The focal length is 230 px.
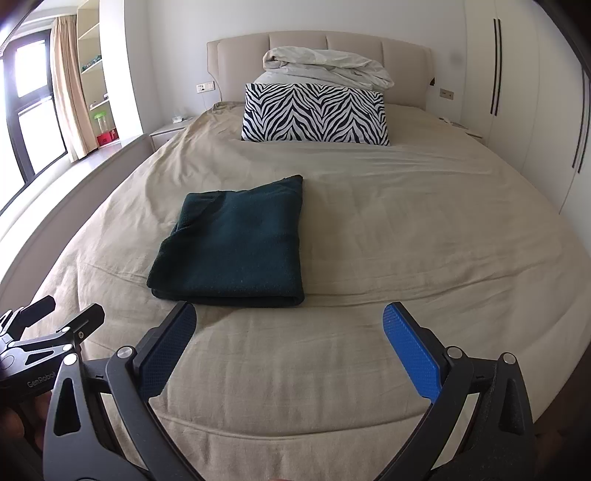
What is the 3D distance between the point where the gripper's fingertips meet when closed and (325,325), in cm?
17.4

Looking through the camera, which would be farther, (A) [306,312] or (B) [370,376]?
(A) [306,312]

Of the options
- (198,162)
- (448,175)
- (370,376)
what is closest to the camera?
(370,376)

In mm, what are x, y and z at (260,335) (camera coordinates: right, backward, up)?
(-35, -271, -124)

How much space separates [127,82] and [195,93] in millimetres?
664

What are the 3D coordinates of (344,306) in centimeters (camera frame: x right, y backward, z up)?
(7.6, -29.7, -9.4)

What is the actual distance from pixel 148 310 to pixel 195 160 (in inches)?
22.17

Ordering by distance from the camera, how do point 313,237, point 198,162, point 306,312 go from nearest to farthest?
1. point 306,312
2. point 313,237
3. point 198,162

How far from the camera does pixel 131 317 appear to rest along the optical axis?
0.276m

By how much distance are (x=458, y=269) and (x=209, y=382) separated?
1.385 ft

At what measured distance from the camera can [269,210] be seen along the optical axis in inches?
15.95

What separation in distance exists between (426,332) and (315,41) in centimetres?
190.8

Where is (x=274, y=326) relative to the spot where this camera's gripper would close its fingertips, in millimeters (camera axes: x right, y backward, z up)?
(-18, -151, -79)

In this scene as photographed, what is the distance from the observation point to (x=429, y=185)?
0.519m

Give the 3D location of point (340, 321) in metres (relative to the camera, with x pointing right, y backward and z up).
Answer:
(0.068, -0.280, -0.110)

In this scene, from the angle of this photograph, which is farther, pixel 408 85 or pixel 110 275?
pixel 408 85

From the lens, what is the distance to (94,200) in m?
1.080

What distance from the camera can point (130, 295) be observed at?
30.5 centimetres

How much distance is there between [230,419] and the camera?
18.7cm

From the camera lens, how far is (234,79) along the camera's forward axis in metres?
1.460

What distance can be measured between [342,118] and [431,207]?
51.5 centimetres

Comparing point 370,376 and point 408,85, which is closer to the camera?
point 370,376

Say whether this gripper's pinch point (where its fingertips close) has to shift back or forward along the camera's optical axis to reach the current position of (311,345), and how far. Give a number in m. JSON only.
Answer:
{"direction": "forward", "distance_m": 0.130}

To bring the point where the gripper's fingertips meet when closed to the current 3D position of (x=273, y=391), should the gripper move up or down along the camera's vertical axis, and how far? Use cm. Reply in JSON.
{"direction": "down", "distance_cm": 13.7}

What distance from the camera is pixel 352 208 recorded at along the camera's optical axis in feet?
1.508

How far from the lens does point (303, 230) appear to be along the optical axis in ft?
1.357

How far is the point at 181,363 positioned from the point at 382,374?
24.7cm
